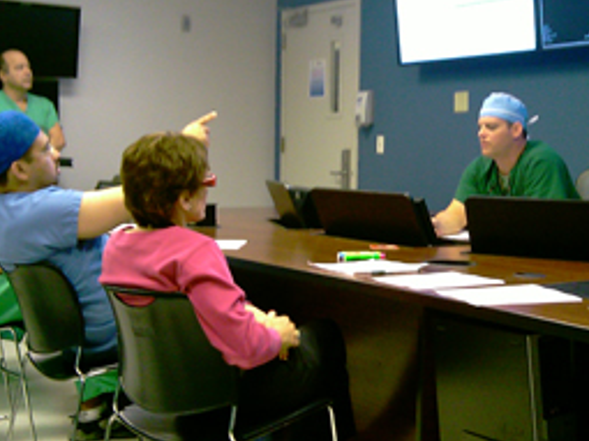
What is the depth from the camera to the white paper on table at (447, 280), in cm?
205.3
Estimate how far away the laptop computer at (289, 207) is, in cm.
337.1
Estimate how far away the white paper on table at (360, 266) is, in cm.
228.3
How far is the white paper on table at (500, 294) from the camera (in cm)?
182.9
